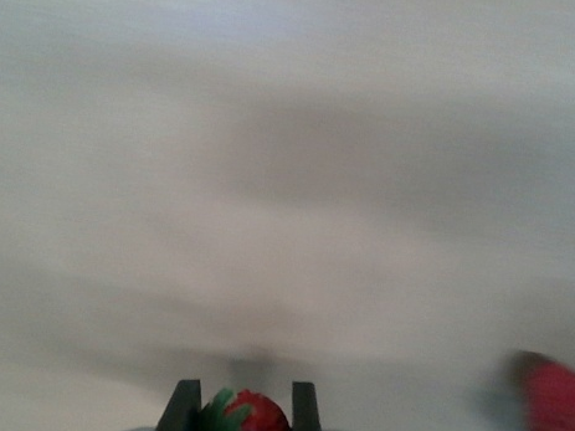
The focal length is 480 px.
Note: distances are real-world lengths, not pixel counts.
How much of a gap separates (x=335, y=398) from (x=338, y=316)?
3.4cm

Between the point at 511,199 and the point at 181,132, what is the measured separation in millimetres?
100

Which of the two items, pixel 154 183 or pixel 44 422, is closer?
pixel 154 183

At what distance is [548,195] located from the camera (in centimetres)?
14.3

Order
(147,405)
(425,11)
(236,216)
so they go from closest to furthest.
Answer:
1. (425,11)
2. (236,216)
3. (147,405)

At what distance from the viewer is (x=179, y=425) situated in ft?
0.42

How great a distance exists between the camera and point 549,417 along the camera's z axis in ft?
0.48

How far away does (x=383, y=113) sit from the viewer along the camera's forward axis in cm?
13.8

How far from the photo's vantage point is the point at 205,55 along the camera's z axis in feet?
0.45

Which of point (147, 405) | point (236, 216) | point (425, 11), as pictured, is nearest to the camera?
point (425, 11)

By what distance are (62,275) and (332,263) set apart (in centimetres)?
9.2

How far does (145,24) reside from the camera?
0.444 ft

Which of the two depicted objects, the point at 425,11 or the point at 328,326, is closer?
the point at 425,11

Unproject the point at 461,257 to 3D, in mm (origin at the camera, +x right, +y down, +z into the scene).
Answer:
(54, 13, 150)

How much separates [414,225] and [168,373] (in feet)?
0.33

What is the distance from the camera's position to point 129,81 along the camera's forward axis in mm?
140

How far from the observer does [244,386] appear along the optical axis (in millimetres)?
171

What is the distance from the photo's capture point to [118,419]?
18.0cm

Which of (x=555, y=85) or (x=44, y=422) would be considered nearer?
(x=555, y=85)

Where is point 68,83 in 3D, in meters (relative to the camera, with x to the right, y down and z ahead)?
(-0.065, -0.039, 0.142)

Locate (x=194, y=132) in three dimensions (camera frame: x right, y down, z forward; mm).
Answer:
(-28, -25, 144)

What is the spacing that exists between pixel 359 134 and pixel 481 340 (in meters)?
0.08

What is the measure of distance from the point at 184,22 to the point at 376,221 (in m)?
0.08
